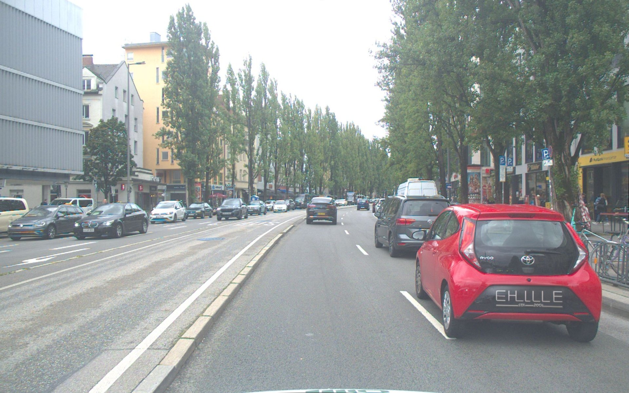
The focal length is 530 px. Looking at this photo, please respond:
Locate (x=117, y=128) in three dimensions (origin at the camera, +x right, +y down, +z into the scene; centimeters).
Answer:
(-2423, -742, 6332)

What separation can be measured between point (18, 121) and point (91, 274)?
42751 mm

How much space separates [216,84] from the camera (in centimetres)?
7292

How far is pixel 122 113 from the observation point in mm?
73056

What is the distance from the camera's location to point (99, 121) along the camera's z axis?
67.2 m

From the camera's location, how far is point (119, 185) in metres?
67.1

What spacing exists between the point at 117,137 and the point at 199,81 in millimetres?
12067

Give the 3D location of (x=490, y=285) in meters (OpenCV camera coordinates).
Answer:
(1.75, 0.90, 5.41)

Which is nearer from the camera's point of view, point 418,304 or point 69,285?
point 418,304

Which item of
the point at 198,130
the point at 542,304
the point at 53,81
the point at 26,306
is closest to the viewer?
the point at 542,304

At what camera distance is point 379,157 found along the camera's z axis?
78.4 metres

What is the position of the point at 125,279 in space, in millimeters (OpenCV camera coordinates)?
(-3373, 1424, 9184)

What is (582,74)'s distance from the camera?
59.3 ft

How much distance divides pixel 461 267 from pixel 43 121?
51.4m

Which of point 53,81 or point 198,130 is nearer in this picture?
point 53,81

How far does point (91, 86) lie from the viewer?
6754 centimetres

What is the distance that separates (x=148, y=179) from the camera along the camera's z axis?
74.8m

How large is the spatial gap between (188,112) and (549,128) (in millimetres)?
51425

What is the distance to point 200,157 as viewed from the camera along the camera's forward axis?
2649 inches

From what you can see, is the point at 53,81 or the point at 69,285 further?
the point at 53,81

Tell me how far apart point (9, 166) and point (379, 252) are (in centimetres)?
4105

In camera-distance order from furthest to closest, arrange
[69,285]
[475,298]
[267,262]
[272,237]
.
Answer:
[272,237]
[267,262]
[69,285]
[475,298]

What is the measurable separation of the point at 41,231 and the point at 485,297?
22318 millimetres
